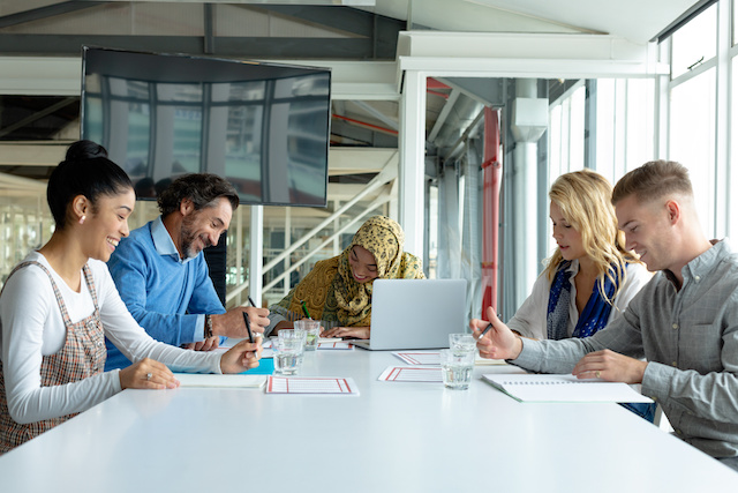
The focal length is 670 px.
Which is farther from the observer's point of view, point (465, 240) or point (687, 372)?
point (465, 240)

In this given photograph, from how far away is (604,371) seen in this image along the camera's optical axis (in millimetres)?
1546

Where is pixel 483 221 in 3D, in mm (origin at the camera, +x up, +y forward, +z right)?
(157, 4133, 709)

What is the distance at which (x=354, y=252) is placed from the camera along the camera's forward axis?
9.80 feet

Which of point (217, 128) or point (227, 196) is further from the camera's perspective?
point (217, 128)

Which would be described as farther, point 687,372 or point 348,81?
point 348,81

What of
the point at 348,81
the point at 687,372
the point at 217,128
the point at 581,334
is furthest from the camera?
the point at 348,81

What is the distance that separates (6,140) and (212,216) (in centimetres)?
284

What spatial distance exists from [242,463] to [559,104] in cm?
359

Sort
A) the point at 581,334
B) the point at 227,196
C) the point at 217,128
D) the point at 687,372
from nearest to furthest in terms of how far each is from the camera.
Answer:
1. the point at 687,372
2. the point at 581,334
3. the point at 227,196
4. the point at 217,128

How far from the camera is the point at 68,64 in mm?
4387

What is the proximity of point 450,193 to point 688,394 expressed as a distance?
276 cm

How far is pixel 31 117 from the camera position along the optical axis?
4.49 m

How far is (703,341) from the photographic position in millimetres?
1601

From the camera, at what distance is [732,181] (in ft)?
10.1

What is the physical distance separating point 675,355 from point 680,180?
439 millimetres

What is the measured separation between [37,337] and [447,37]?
3.21m

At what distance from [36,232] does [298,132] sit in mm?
2319

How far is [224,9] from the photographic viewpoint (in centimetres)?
450

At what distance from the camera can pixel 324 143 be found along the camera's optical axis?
3.79m

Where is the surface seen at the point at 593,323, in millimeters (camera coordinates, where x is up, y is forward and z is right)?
(-255, 2205, 739)

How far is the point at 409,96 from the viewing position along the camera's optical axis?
4.07 metres

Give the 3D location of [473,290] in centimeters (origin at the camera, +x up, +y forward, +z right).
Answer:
(-27, 412, 64)
